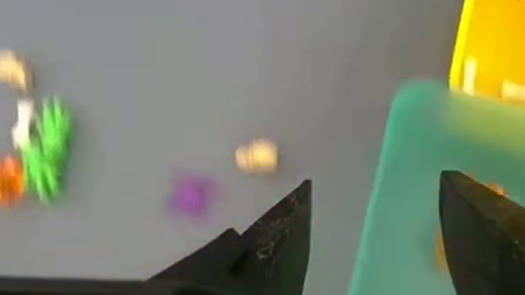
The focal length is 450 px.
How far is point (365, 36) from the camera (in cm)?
32.4
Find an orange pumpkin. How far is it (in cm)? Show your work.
Location: (3, 182)
Opposite edges: (2, 159), (2, 205)
Apparent size = 205 - 159 = 46 px
Real size ≈ 2.7 cm
Distance from the camera = focal length * real size / apparent size = 450 * 2.7 / 46 = 26.4 cm
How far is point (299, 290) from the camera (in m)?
0.09
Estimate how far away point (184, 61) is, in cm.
30.2
